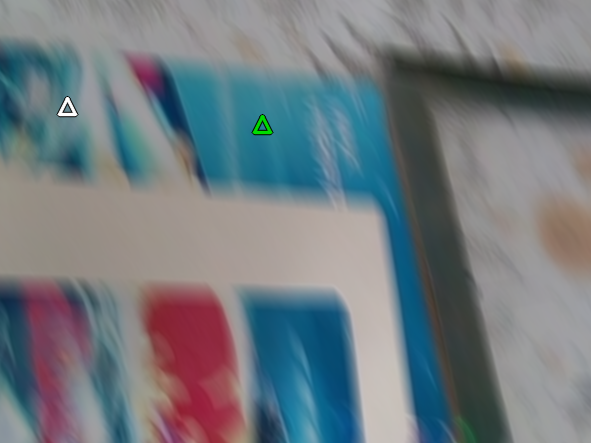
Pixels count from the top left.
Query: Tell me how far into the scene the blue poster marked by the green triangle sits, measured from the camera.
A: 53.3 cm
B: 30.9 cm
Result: B
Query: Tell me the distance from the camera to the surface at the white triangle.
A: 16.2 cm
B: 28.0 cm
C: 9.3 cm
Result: B
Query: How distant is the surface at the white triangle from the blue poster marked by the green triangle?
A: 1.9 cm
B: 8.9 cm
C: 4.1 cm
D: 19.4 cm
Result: B
